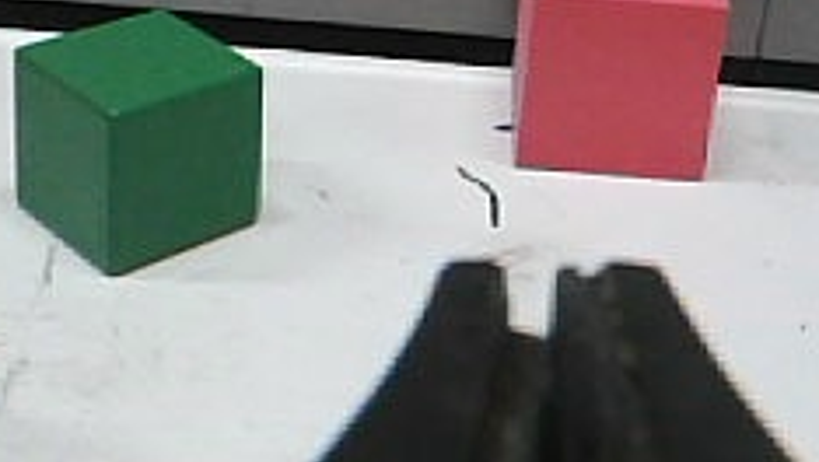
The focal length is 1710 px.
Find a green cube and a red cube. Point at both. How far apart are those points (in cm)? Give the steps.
Green cube: at (134, 110), depth ~ 43.9 cm
Red cube: at (624, 5), depth ~ 50.4 cm
Offset across the image ~ 13.0 cm
Depth offset = 50.4 - 43.9 = 6.5 cm
Straight-line distance = sqrt(offset across the image**2 + depth offset**2) = sqrt(13.0**2 + 6.5**2) = 14.5 cm
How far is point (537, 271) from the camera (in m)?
0.478
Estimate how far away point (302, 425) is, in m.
0.409
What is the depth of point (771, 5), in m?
0.589
